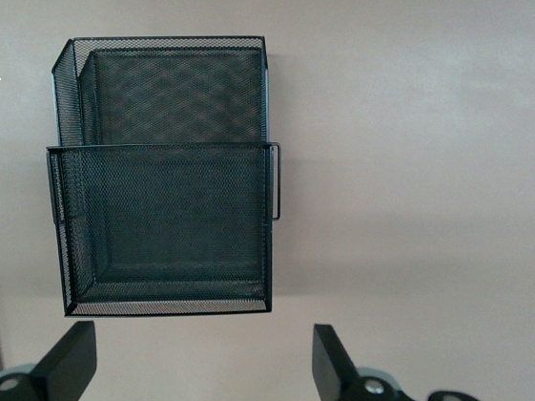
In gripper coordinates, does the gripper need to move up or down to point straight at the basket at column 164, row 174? It's up.
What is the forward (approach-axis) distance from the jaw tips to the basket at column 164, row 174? Estimated 38.9 cm.
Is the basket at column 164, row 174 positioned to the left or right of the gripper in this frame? My answer: left.
